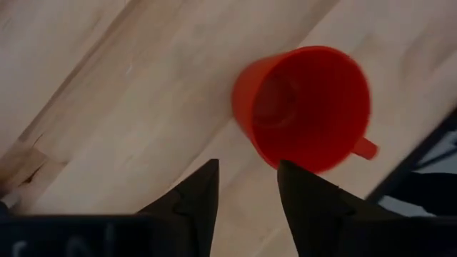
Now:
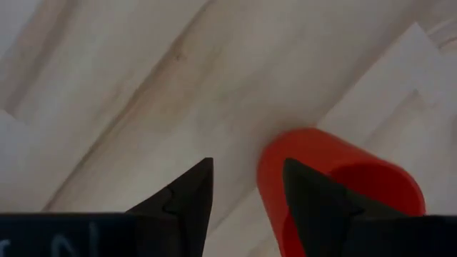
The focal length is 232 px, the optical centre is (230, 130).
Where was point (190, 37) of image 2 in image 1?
out of view
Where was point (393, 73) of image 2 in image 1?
[353, 13]
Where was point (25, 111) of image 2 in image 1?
out of view
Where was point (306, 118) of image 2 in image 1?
[277, 52]
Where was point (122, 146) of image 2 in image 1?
[102, 72]
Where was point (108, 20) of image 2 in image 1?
out of view
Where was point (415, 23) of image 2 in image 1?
out of view
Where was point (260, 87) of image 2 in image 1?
[235, 19]
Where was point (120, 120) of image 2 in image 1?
[101, 44]
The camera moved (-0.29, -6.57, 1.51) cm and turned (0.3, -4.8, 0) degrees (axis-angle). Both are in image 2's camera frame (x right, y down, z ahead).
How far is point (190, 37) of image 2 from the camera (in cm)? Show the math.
In image 1: out of view, so can't triangulate
Depth ≈ 18.4 cm
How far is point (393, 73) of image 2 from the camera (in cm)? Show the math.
In image 1: (353, 13)
Lens distortion: small
Corrected for the turn = (353, 13) rotated by (-0.3, 4.8, 0) degrees = (379, 9)
Shift in y = 9 - 73 = -64 px
Pixels from centre = 9 - 130 = -121 px
Depth = (focal length * move down - pixels from centre * move ahead) / shift = (232 * (-6.57) - (-121) * 1.51) / (-64) = (-1524.24 - (-182.71)) / (-64) = -1341.53 / (-64) = 21.0 cm
